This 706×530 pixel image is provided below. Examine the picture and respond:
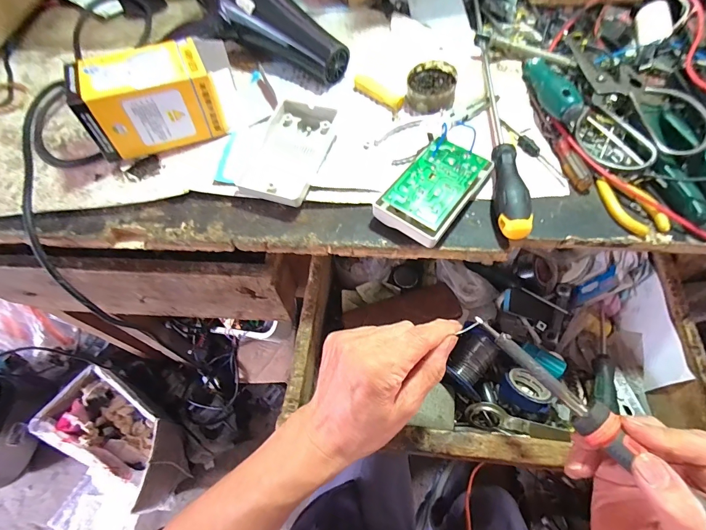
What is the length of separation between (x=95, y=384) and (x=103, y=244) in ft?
2.490

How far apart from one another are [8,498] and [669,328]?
4.560 ft

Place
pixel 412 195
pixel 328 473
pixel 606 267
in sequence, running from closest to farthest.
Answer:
pixel 328 473 < pixel 412 195 < pixel 606 267

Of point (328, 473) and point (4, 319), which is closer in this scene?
point (328, 473)

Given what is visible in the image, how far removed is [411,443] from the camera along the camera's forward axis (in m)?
0.304

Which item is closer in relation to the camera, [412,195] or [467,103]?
[412,195]

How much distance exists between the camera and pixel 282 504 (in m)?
0.258

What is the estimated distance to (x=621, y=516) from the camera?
25.5 cm

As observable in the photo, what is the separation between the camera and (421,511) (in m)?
0.808

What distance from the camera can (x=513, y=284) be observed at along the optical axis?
0.456m

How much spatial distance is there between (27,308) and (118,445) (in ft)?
1.369

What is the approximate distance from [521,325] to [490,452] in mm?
206

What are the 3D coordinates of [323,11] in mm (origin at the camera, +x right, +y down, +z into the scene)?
(-41, -355, 491)

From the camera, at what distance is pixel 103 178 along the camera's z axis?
35.4cm

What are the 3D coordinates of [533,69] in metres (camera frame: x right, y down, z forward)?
(0.193, -0.209, 0.375)

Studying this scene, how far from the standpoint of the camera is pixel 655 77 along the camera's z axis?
0.392 meters

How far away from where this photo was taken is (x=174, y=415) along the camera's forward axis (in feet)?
3.116

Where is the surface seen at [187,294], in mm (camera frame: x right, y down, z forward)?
(-200, 35, 424)

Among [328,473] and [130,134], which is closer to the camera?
[328,473]

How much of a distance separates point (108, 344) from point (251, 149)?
34.34 inches

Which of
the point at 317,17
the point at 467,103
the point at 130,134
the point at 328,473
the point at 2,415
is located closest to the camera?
the point at 328,473

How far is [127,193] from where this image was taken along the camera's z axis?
340 millimetres

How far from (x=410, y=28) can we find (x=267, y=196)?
310 millimetres
